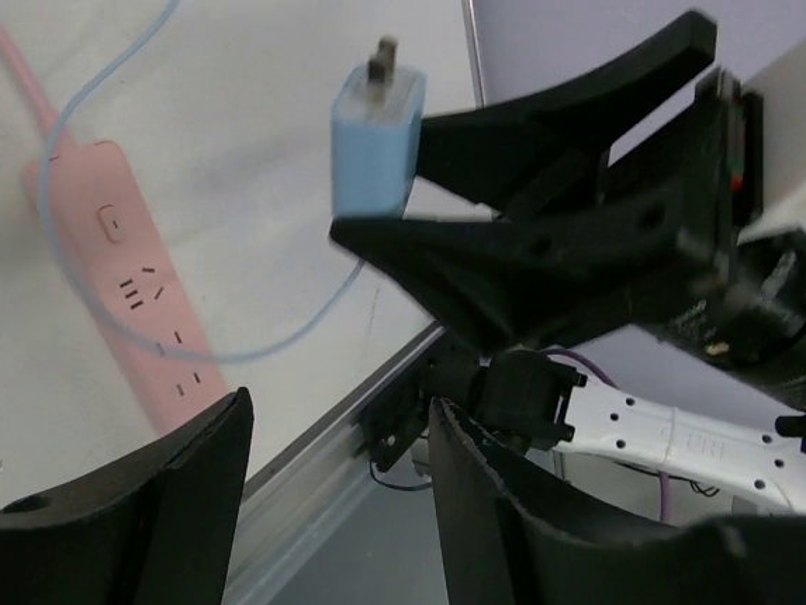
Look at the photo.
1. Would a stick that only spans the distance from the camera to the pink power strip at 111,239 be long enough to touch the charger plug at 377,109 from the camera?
yes
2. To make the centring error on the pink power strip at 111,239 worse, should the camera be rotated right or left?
right
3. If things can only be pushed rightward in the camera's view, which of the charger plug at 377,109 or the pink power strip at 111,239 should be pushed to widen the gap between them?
the charger plug
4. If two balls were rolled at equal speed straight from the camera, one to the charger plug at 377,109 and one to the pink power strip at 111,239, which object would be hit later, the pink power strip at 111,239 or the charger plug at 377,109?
the pink power strip
